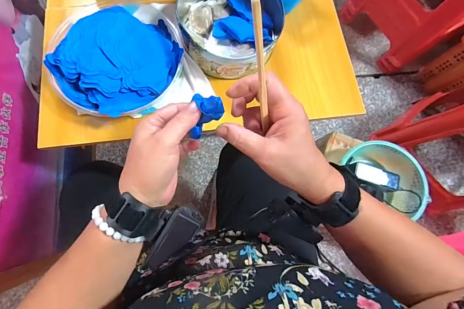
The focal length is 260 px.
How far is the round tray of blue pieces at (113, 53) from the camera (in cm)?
46.2
